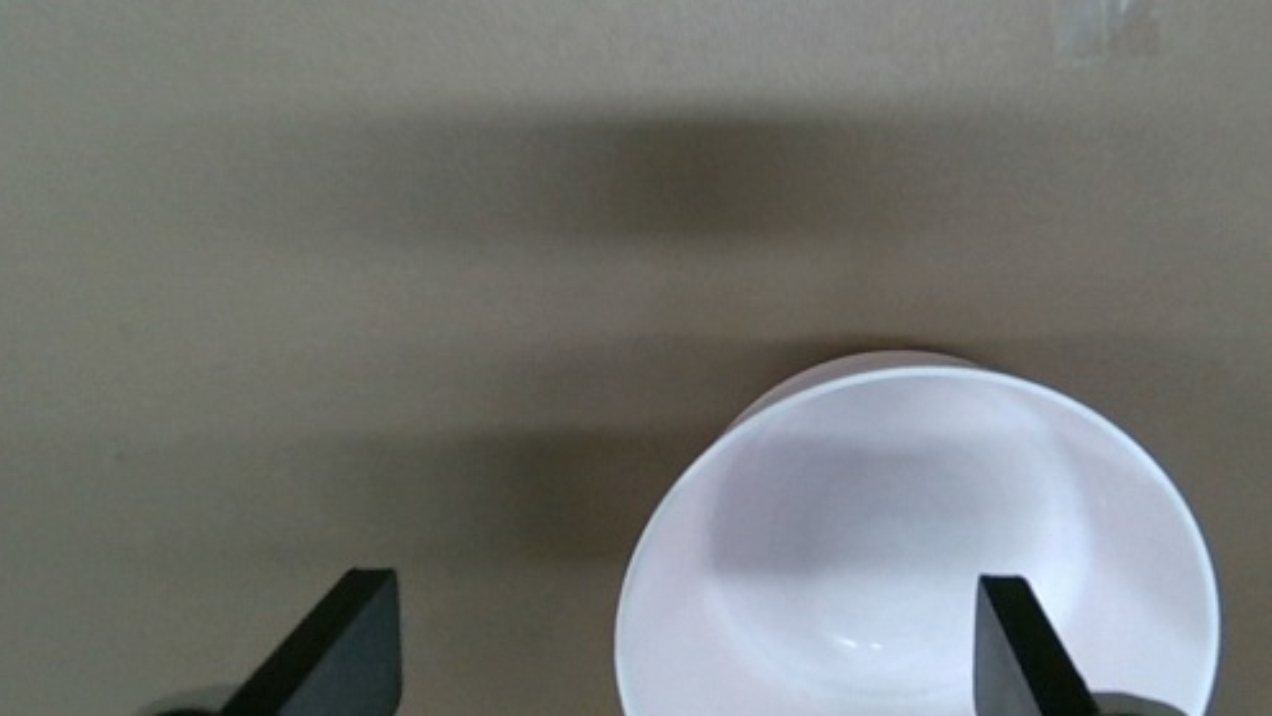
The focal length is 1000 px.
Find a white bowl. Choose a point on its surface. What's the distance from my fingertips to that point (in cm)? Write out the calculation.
Where the fingertips would meet: at (690, 595), depth: about 16.4 cm
White bowl: at (792, 632), depth: about 23.2 cm
Forward = object depth - fingertip depth = 23.2 - 16.4 = 6.8 cm
Right of the fingertips: about 2.0 cm
Down from the fingertips: about 3.5 cm
Total distance = sqrt(forward^2 + right^2 + down^2) = sqrt(6.8^2 + 2.0^2 + 3.5^2) = 7.9 cm
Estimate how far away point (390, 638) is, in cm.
14.8
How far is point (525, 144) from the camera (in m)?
0.219
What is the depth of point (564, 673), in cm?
24.2
